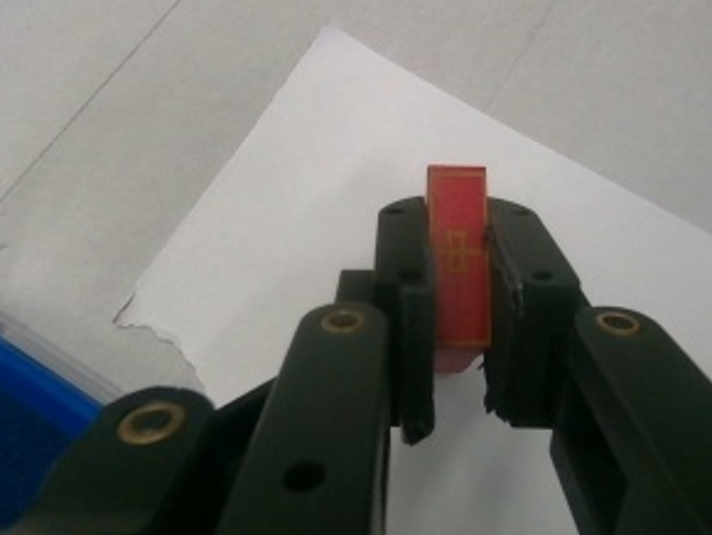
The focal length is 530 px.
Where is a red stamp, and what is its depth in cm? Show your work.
Location: (457, 263)
Edge pixels: (456, 164), (462, 363)
Span in pixels = √((462 − 456)² + (363 − 164)²) = 199 px
Physical span ≈ 4.2 cm
Distance = focal length × physical span / span in pixels = 530 × 4.2 / 199 = 11.2 cm
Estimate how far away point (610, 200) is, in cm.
14.4
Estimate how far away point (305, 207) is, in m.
0.138
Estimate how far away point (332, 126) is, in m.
0.144
